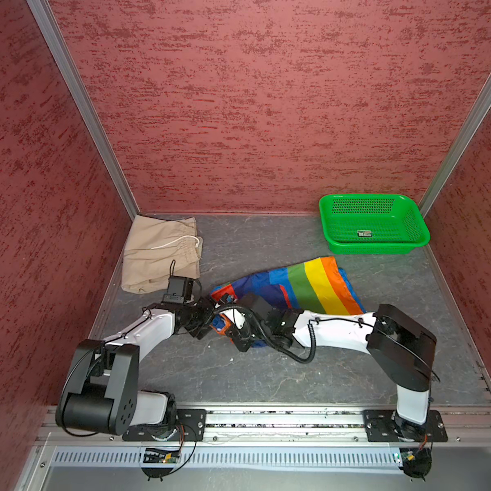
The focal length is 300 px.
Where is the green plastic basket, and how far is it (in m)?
(389, 224), 1.212 m
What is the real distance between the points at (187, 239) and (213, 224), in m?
0.153
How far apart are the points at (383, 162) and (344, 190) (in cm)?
17.4
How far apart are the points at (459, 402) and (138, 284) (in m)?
1.011
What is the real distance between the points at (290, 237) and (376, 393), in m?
0.600
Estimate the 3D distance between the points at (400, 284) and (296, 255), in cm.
37.7
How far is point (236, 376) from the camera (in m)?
0.835
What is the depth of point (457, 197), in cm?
104.6
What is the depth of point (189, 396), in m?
0.801
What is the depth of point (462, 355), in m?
0.882
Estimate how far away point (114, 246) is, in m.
1.125
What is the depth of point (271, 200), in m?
1.215
